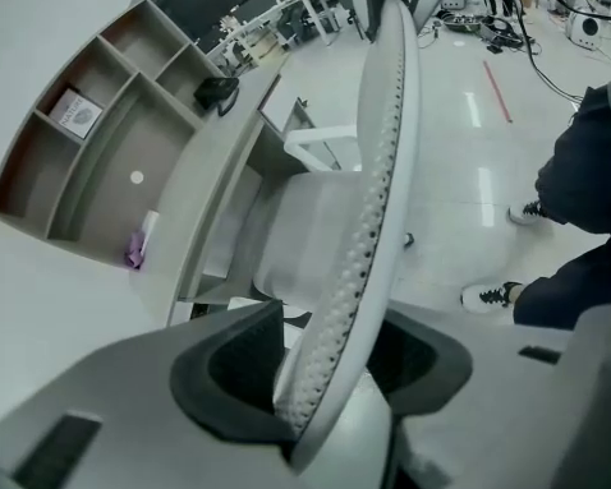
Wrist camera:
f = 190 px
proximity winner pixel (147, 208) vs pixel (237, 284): pixel (147, 208)
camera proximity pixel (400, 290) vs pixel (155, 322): pixel (155, 322)
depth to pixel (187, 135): 706 mm
